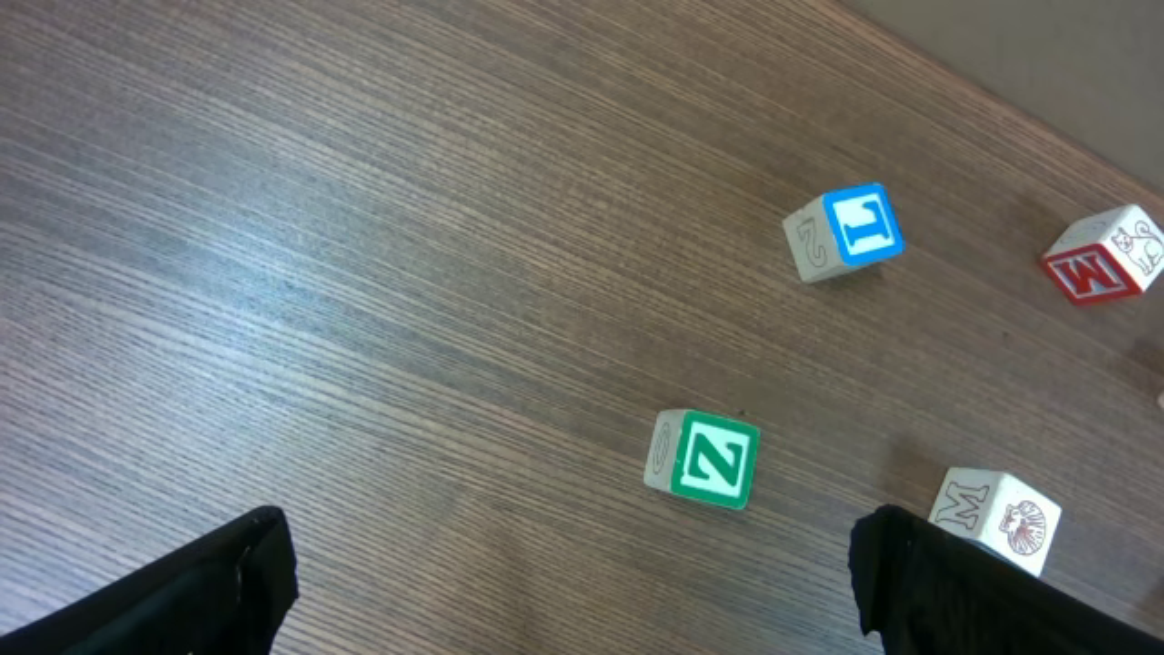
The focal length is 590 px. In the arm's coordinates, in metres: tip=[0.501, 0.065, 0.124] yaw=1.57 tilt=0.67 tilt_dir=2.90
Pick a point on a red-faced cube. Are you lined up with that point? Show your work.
Red-faced cube: at (1101, 262)
Going straight down, the gripper lands at: (516, 484)
Error right in the image ≈ 0.261 m
Error up in the image ≈ 0.098 m
Image right, in the arm's axes = (cos(yaw), sin(yaw)) = (cos(1.57), sin(1.57)) = (0.001, 1.000)
Image up, in the arm's axes = (-sin(yaw), cos(yaw)) = (-1.000, 0.001)
Move = error right × image right + error up × image up = 0.261 × (0.001, 1.000) + 0.098 × (-1.000, 0.001) = (-0.098, 0.261) m
Target = tip + move = (0.501, 0.065) + (-0.098, 0.261) = (0.403, 0.326) m
Length of the move = √((-0.098)² + 0.261²) = 0.279 m
Lined up (within 0.02 m)? 0.279 ≥ 0.02, so no
